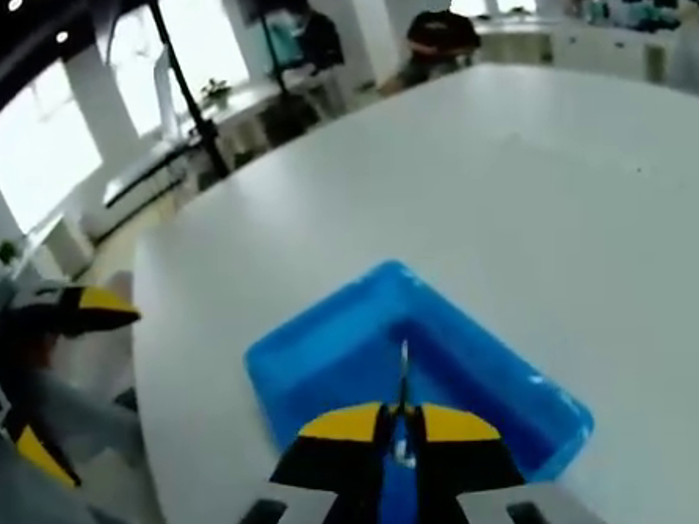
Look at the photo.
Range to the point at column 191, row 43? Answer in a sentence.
The distance from the camera to the point at column 191, row 43 is 9.8 ft.
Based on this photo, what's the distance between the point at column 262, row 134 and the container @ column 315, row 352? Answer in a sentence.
The distance of the point at column 262, row 134 from the container @ column 315, row 352 is about 9.0 ft.
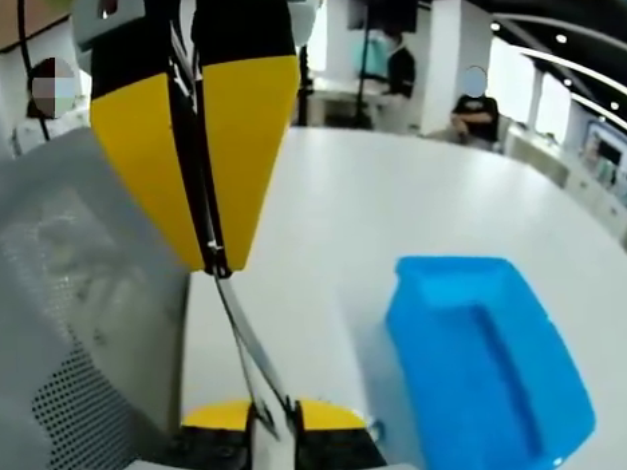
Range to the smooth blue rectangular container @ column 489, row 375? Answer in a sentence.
The distance from the camera to the smooth blue rectangular container @ column 489, row 375 is 0.6 ft.
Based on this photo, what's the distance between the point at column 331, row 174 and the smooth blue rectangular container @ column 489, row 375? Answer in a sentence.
The distance of the point at column 331, row 174 from the smooth blue rectangular container @ column 489, row 375 is about 1.2 ft.
